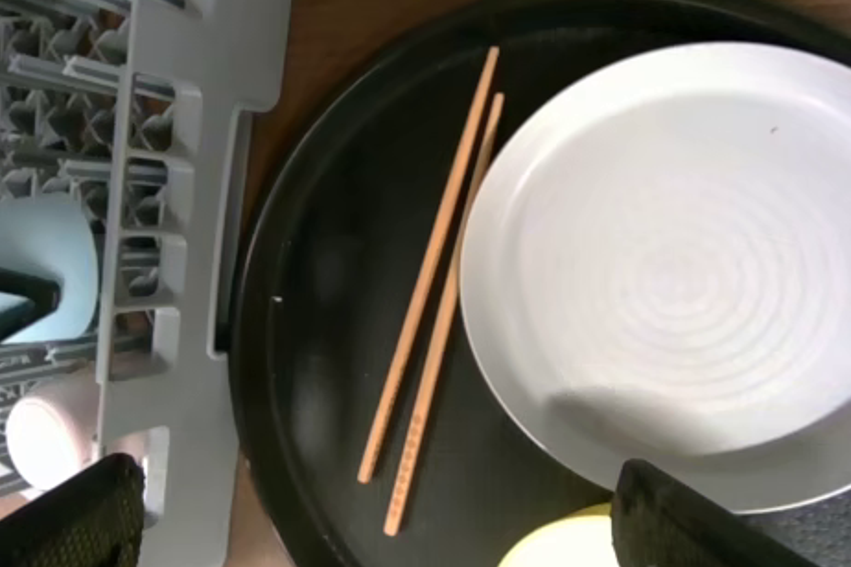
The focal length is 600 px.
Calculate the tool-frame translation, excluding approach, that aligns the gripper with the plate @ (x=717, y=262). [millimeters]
right: 141 mm, down: 29 mm
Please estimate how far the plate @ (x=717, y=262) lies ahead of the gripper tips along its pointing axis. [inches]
approximately 6.1 in
